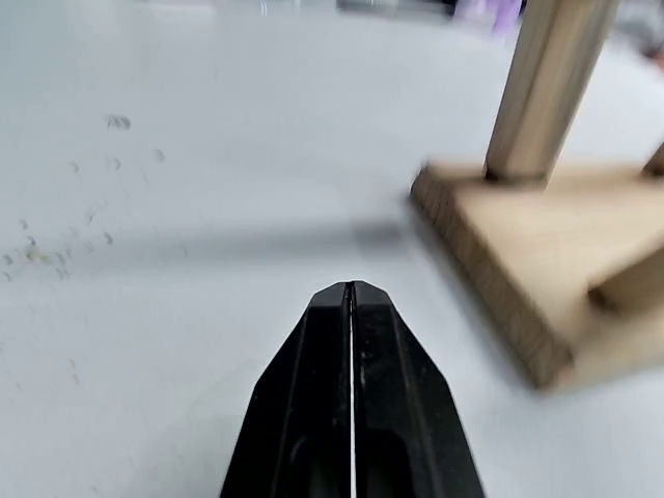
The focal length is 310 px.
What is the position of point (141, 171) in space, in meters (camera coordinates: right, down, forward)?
(-0.115, -0.056, 0.179)

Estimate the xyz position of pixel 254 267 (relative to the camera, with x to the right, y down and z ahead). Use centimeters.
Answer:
(-4.1, -0.1, 14.6)

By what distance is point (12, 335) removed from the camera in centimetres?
11.0

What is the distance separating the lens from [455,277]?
0.539 ft

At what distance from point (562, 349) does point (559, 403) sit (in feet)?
0.074

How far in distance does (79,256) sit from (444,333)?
162 mm

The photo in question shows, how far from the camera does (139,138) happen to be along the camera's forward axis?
200 millimetres

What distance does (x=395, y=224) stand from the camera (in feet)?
0.604

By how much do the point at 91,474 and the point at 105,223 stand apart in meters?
0.109

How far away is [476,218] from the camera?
0.170m

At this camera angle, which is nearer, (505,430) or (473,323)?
(505,430)

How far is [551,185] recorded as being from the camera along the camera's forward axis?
20.6 centimetres

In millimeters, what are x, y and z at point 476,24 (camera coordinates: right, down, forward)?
(271, -501, 643)

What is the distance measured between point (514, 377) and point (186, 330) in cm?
13.3

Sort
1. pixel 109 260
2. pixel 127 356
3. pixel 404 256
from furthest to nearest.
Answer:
pixel 404 256 > pixel 109 260 > pixel 127 356

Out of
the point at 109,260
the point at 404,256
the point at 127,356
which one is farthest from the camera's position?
the point at 404,256

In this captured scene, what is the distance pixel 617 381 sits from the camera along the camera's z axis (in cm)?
13.7

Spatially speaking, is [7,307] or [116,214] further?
[116,214]

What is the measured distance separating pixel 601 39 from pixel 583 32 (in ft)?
0.046

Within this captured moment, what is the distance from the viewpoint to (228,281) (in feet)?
0.453

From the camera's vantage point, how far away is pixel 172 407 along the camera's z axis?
0.338 ft

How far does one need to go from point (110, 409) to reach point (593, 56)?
0.252m

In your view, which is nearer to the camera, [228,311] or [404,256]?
[228,311]
